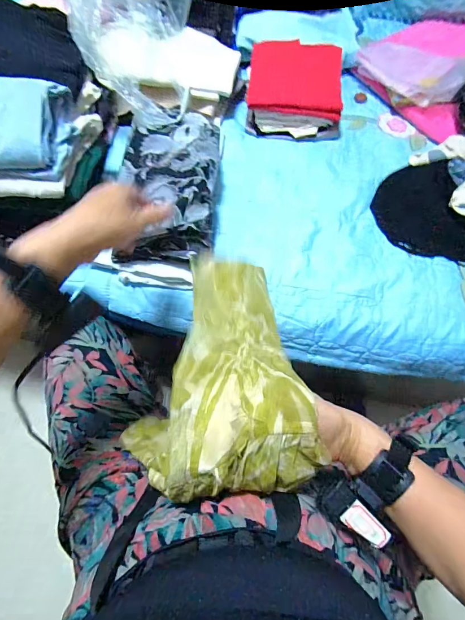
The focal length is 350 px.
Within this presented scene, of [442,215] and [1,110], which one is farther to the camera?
[442,215]

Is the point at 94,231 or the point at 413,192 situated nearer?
the point at 94,231

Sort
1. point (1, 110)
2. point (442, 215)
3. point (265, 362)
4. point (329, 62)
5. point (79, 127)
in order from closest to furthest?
1. point (265, 362)
2. point (1, 110)
3. point (79, 127)
4. point (442, 215)
5. point (329, 62)

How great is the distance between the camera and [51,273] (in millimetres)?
297

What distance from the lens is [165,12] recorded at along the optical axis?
64.6 cm

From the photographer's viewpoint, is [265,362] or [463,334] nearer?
[265,362]

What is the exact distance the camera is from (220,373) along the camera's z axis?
0.354 meters

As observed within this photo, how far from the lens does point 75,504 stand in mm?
439

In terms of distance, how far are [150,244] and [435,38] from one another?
3.170 ft

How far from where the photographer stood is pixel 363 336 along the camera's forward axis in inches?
22.91

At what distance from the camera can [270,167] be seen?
71.3 centimetres

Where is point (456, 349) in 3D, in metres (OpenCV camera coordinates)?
(0.367, 0.064, 0.569)

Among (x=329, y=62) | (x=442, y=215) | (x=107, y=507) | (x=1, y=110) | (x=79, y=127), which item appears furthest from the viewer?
(x=329, y=62)

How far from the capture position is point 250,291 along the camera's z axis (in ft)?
1.635

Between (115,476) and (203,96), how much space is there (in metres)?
0.706

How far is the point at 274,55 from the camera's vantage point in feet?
2.380

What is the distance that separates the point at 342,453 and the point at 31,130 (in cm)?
55.9

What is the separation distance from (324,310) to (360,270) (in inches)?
3.93

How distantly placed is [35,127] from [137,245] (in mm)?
204

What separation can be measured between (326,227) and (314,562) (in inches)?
20.42

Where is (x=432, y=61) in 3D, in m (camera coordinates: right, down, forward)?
(0.450, -0.559, 0.779)

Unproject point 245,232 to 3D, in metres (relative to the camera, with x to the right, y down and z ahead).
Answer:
(0.024, -0.143, 0.643)

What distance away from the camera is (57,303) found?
1.033 ft
